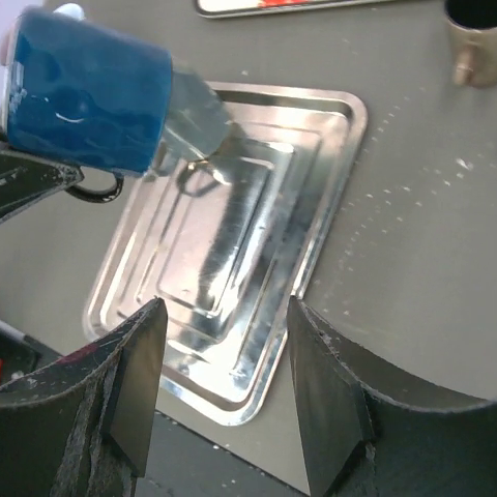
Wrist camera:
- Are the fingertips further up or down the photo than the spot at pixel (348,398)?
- up
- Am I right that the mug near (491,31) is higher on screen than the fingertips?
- yes
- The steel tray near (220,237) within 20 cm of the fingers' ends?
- no
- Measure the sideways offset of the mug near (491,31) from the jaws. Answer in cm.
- right by 18.4 cm
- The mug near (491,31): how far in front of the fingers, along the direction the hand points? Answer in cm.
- about 22.0 cm
